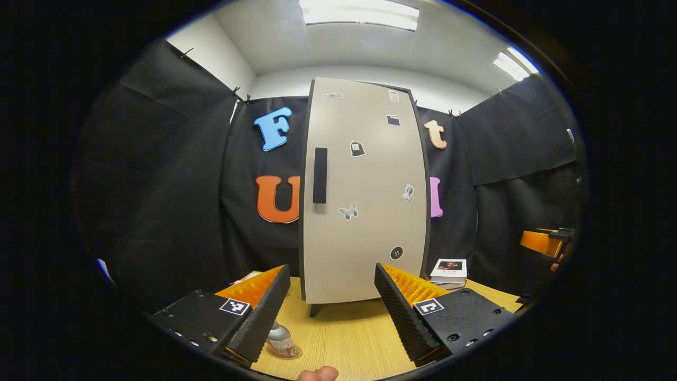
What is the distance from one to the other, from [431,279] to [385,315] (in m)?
0.241

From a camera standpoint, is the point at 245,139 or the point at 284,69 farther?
the point at 284,69

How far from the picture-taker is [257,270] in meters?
0.786

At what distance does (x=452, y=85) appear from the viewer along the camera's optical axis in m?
1.038

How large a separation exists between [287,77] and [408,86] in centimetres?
129.1

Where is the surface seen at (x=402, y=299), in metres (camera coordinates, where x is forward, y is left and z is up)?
(0.078, -0.040, -0.075)

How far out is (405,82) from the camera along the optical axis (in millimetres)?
1225

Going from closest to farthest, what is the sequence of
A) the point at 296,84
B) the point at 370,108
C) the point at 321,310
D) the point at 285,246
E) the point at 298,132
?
the point at 370,108
the point at 321,310
the point at 285,246
the point at 298,132
the point at 296,84

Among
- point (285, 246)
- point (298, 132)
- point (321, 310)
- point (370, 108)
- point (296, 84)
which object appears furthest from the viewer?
point (296, 84)

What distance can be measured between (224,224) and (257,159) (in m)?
0.465

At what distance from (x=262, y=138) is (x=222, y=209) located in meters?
0.532

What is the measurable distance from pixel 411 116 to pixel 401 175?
19.7 centimetres

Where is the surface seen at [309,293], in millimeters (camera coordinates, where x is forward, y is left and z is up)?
(281, 54, -232)

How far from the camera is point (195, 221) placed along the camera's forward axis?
0.625m

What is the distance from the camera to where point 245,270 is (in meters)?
0.774

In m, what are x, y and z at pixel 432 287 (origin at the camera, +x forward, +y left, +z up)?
(0.085, -0.066, -0.074)

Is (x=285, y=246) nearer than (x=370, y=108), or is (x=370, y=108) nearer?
(x=370, y=108)

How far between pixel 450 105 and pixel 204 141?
1885mm

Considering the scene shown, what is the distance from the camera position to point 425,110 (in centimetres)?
106.0

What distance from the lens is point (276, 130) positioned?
93.8 centimetres

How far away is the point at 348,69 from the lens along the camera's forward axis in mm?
1386

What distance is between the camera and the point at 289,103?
3.301ft

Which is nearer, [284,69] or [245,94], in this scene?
[245,94]
